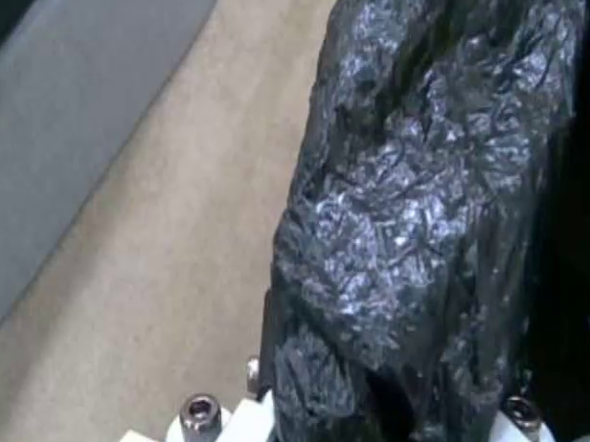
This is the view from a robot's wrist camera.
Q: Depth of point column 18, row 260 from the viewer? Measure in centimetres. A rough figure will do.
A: 53 cm or so.
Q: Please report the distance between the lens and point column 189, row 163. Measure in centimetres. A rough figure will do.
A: It's about 61 cm away.
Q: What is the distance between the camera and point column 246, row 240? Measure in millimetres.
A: Looks like 546 mm.
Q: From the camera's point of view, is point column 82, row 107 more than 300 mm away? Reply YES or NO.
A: YES
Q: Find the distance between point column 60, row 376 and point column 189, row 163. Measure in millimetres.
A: Just about 246 mm.
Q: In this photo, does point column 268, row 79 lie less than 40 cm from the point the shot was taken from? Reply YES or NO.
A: NO
